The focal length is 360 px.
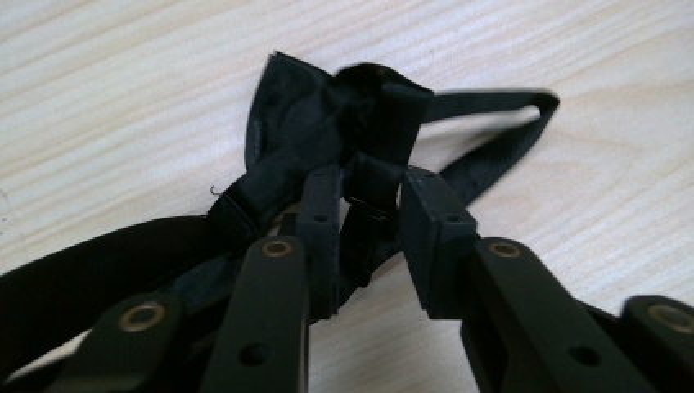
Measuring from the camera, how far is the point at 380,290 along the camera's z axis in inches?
4.61

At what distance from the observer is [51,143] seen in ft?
0.44

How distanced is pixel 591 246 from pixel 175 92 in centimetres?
15.5

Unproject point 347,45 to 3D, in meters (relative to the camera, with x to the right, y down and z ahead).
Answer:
(0.000, -0.055, 0.129)

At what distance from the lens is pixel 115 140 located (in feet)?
0.44

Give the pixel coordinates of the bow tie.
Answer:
(344, 123)

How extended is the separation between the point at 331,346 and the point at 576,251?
8.6 cm

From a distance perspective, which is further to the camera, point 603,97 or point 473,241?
point 603,97

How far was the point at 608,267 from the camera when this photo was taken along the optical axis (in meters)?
0.11

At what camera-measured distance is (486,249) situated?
0.239 ft

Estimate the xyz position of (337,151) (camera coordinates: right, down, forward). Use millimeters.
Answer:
(-3, -14, 109)

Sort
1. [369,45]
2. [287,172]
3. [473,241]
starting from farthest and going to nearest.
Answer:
[369,45], [287,172], [473,241]

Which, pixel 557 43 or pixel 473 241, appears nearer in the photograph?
pixel 473 241

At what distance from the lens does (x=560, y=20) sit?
4.84 inches

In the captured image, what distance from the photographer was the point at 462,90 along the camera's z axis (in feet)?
0.40

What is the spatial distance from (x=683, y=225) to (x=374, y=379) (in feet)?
0.36

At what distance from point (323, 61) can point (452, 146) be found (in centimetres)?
5.5

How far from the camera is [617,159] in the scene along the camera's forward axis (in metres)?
0.12
